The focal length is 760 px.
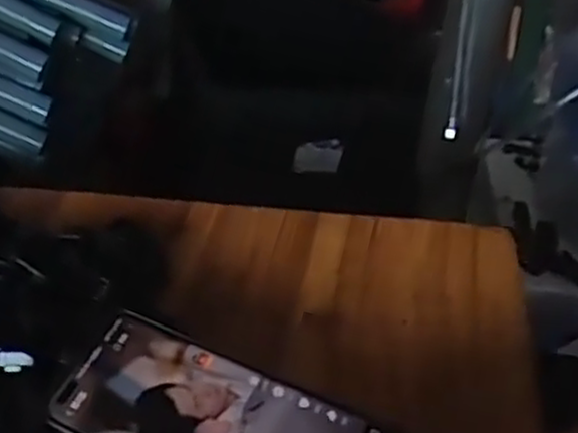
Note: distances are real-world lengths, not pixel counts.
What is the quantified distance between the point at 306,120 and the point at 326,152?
0.07 metres

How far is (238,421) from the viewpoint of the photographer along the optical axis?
360 millimetres

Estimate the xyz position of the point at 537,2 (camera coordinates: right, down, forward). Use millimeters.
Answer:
(351, -306, 1142)

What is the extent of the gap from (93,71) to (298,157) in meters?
0.44

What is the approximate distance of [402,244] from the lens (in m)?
0.52

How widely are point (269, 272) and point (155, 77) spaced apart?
113.3 cm

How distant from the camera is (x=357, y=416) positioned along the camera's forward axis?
1.237 ft

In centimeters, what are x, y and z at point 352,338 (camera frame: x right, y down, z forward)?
(3.6, 7.1, 45.5)

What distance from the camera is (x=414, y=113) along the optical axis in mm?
1238

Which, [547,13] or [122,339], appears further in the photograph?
[547,13]

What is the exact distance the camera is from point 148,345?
383mm

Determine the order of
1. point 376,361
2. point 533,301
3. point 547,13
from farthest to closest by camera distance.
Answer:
point 547,13
point 533,301
point 376,361

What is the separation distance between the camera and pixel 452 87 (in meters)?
1.21

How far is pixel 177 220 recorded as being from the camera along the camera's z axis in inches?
21.64

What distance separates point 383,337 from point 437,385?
0.05m

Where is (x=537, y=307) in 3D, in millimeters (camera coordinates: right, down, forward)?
(270, 101, 881)

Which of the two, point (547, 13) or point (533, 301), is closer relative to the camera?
point (533, 301)

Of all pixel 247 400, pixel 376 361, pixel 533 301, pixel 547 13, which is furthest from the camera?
pixel 547 13

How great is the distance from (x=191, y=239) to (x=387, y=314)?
14.7 centimetres

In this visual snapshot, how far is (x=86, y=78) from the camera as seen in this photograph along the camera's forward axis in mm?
1458

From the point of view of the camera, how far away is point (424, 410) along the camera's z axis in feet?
1.30

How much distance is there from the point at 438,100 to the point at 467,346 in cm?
82.1
